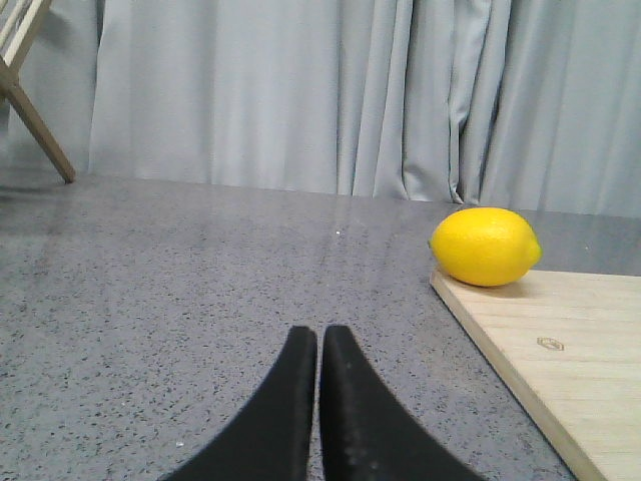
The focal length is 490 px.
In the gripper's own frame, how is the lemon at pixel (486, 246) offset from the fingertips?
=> right by 13.6 cm; down by 8.6 cm; forward by 26.4 cm
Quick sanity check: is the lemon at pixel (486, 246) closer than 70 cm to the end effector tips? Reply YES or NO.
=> YES
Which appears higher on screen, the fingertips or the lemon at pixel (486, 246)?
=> the lemon at pixel (486, 246)
